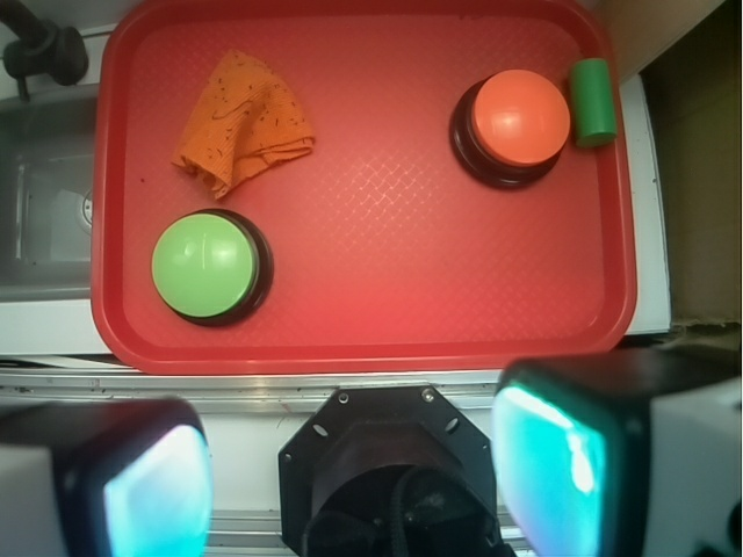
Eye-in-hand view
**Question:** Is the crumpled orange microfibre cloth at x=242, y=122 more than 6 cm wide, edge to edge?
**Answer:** Yes.

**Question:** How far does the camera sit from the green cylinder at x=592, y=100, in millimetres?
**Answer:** 281 mm.

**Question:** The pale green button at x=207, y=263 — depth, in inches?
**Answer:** 10.3 in.

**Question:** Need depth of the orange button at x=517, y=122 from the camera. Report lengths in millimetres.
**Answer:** 268 mm.

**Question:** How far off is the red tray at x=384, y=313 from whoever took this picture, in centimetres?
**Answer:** 29.7 cm.

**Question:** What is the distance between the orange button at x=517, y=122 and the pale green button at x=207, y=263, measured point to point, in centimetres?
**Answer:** 24.0 cm.

